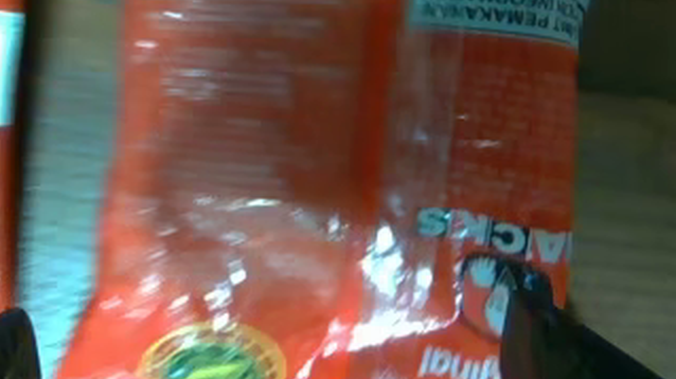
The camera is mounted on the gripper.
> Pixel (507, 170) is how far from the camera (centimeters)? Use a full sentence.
From the viewpoint of this photo, pixel (507, 170) is 12.7cm away.
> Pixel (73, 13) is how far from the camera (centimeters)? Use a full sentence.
From the viewpoint of this photo, pixel (73, 13) is 15.1cm away.
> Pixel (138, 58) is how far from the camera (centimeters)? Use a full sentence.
From the viewpoint of this photo, pixel (138, 58) is 12.7cm away.
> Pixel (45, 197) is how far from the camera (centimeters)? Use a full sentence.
From the viewpoint of this photo, pixel (45, 197) is 15.7cm away.
